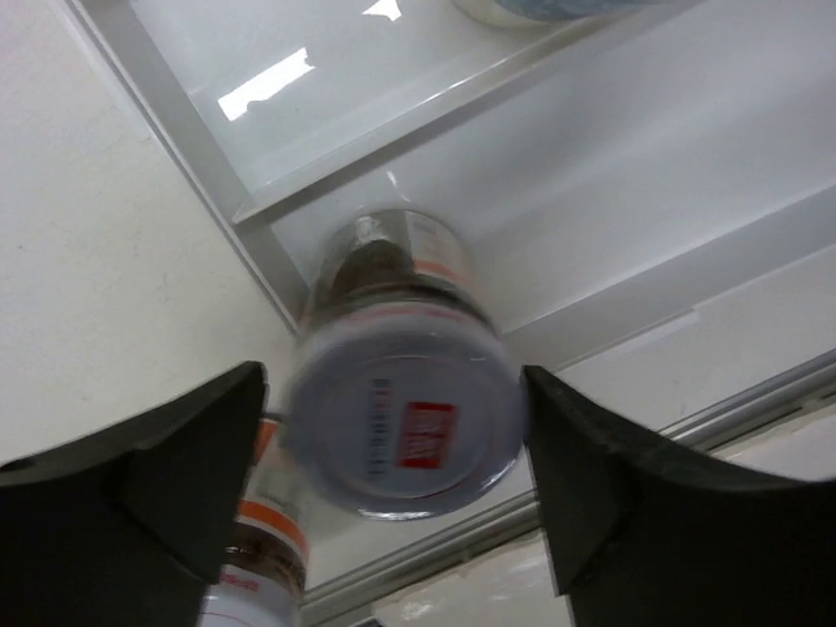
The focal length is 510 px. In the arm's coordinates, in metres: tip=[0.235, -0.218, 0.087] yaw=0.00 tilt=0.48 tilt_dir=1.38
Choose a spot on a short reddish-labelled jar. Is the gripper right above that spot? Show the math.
Short reddish-labelled jar: pixel (409, 444)
Going straight down, the gripper lands at: (389, 376)
Gap right in the image ≈ 0.003 m
Gap up in the image ≈ -0.002 m
Image right, in the arm's axes = (cos(yaw), sin(yaw)) = (cos(0.00), sin(0.00)) = (1.000, 0.000)
Image up, in the arm's axes = (-sin(yaw), cos(yaw)) = (0.000, 1.000)
Move = gap right · image right + gap up · image up = 0.003 · (1.000, 0.000) + (-0.002) · (0.000, 1.000) = (0.003, -0.002) m
New position = tip + move = (0.235, -0.218) + (0.003, -0.002) = (0.238, -0.220) m
Distance to move = √(0.003² + (-0.002)²) = 0.004 m
Lined up (within 0.02 m)? 0.004 < 0.02, so yes
